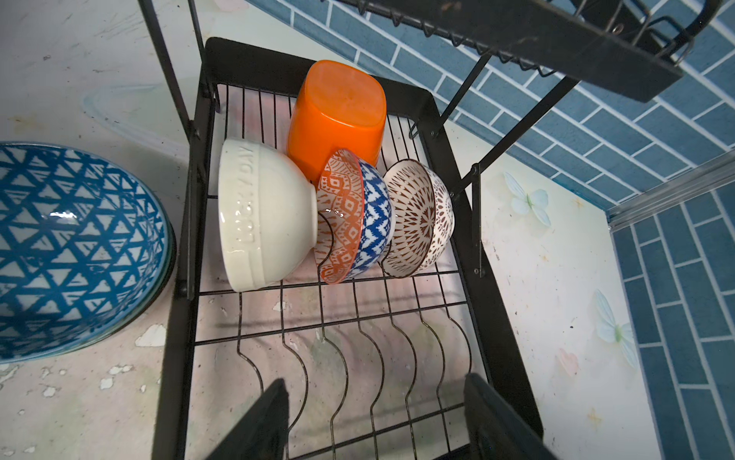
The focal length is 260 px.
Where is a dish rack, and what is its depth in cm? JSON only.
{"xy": [419, 329], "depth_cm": 29.5}
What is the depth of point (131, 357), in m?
0.20
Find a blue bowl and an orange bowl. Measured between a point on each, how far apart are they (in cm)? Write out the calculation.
Blue bowl: at (88, 245), depth ≈ 18.6 cm
Orange bowl: at (338, 119), depth ≈ 24.0 cm
Gap in the image plane ≈ 20.4 cm
Depth gap = 24.0 - 18.6 = 5.4 cm
Straight-line distance = √(gap in the image plane² + depth gap²) = √(20.4² + 5.4²) = 21.1 cm
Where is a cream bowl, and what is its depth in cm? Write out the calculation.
Pixel: (266, 194)
Edge pixels: (218, 215), (317, 213)
Apparent size = √((317 - 218)² + (215 - 213)²) = 99 px
True size ≈ 6.9 cm
Depth = focal length × true size / apparent size = 260 × 6.9 / 99 = 18.1 cm
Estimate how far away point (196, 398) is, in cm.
20.9
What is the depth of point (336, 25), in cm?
44.3
